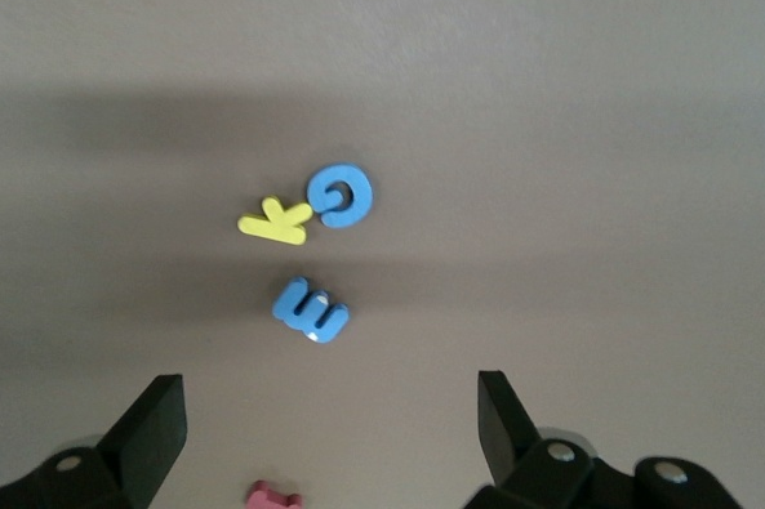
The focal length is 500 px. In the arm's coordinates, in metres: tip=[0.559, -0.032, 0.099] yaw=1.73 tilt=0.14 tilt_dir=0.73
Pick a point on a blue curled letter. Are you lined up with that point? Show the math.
Blue curled letter: at (339, 211)
Where the gripper would land: (326, 269)
Offset right in the picture ≈ 0.008 m
Offset up in the picture ≈ 0.032 m
Picture right, in the arm's axes = (cos(yaw), sin(yaw)) = (cos(1.73), sin(1.73)) = (-0.159, 0.987)
Picture up, in the arm's axes = (-sin(yaw), cos(yaw)) = (-0.987, -0.159)
Move = offset right × picture right + offset up × picture up = 0.008 × (-0.159, 0.987) + 0.032 × (-0.987, -0.159) = (-0.033, 0.003) m
Goal = tip + move = (0.559, -0.032) + (-0.033, 0.003) = (0.526, -0.029) m
Distance to move = √((-0.033)² + 0.003²) = 0.033 m
Lined up (within 0.02 m)? 0.033 ≥ 0.02, so no
